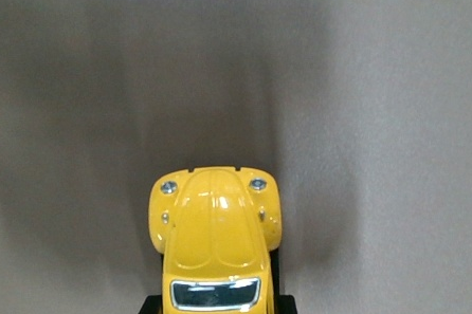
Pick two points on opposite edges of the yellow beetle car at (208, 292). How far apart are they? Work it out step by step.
Physical span ~ 3.6 cm
Endpoints: (162, 292), (273, 292)
Apparent span = 273 - 162 = 111 px
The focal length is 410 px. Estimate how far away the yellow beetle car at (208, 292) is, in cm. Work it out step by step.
Depth = focal length * physical span / apparent span = 410 * 3.6 / 111 = 13.3 cm
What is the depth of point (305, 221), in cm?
16.2
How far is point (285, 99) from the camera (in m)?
0.15
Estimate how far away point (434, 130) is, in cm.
15.5
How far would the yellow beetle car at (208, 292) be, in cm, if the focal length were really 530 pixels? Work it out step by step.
Depth = focal length * physical span / apparent span = 530 * 3.6 / 111 = 17.2 cm
